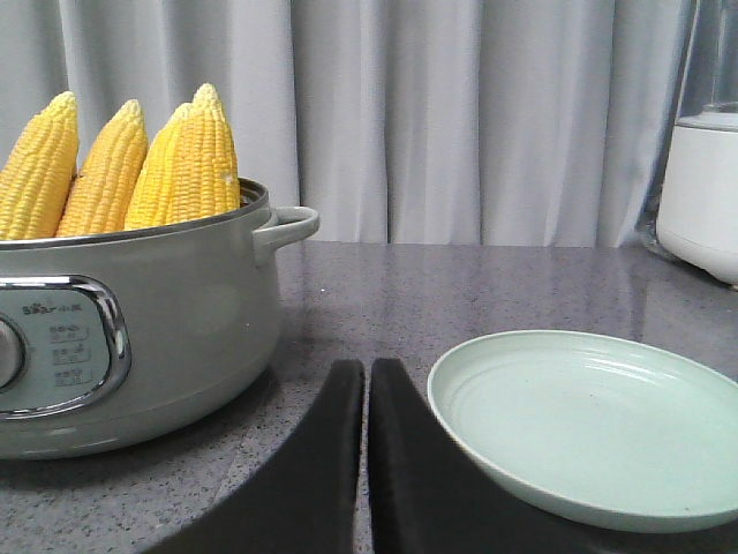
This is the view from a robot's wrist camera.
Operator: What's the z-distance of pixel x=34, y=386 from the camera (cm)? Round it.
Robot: I'd say 29 centimeters.
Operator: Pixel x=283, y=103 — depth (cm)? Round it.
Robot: Looks like 76 centimeters.
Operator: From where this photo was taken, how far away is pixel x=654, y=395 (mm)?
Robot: Approximately 379 millimeters.
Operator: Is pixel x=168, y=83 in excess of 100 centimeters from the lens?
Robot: no
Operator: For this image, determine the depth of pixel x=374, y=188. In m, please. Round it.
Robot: Roughly 0.79 meters.
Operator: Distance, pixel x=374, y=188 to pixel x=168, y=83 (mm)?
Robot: They're about 301 millimeters apart.
